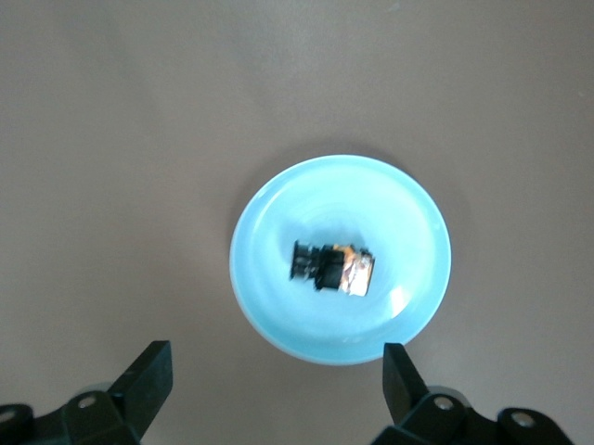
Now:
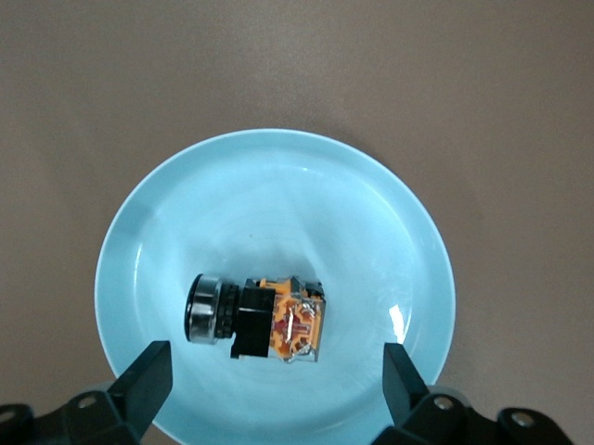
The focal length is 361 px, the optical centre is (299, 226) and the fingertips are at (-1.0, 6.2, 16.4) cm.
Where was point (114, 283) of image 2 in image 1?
[242, 243]
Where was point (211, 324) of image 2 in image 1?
[306, 270]
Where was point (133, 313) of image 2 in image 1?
[249, 262]
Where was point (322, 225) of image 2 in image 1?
[372, 214]
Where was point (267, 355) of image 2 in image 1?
[338, 288]
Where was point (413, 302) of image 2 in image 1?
[425, 263]
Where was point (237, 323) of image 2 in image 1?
[322, 269]
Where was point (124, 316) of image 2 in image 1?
[245, 264]
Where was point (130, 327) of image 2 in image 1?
[247, 271]
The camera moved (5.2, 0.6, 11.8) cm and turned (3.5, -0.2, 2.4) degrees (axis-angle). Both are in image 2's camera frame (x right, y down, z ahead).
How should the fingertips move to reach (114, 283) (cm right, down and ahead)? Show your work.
In image 1: (242, 243)
Lens distortion: small
Without the rotation = (242, 243) rotated by (-3.5, 0.2, -2.4) degrees = (244, 268)
Parallax in x = 244 - 114 = 130 px
Pixels from centre = 244 - 299 = -55 px
Depth = (focal length · move right - pixels from centre · move ahead) / parallax = (361 · 5.2 - (-55) · 11.8) / 130 = (1877.2 - (-649)) / 130 = 2526.2 / 130 = 19.4 cm
Right of the camera = (x - centre x) · depth / focal length = (114 - 299) · 19.4 / 361 = -9.9 cm
Down from the camera = (y - centre y) · depth / focal length = (283 - 226) · 19.4 / 361 = 3.1 cm
Offset = (right, down, depth) - fingertips = (-9.9, 3.1, 19.4) - (-1.0, 6.2, 16.4) = (-8.9, -3.1, 3.0) cm
Is that point where the fingertips would close? no
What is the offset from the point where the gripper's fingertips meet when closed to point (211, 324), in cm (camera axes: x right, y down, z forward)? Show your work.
In image 1: (306, 270)
Lens distortion: small
Without the rotation = (306, 270) rotated by (-3.5, 0.2, -2.4) degrees = (310, 292)
Parallax in x = 310 - 211 = 99 px
Pixels from centre = 310 - 299 = 11 px
Depth = (focal length · move right - pixels from centre · move ahead) / parallax = (361 · 5.2 - 11 · 11.8) / 99 = (1877.2 - 129.8) / 99 = 1747.4 / 99 = 17.7 cm
Right of the camera = (x - centre x) · depth / focal length = (211 - 299) · 17.7 / 361 = -4.3 cm
Down from the camera = (y - centre y) · depth / focal length = (324 - 226) · 17.7 / 361 = 4.8 cm
Offset = (right, down, depth) - fingertips = (-4.3, 4.8, 17.7) - (-1.0, 6.2, 16.4) = (-3.3, -1.4, 1.3) cm
Is that point where the fingertips would close? maybe
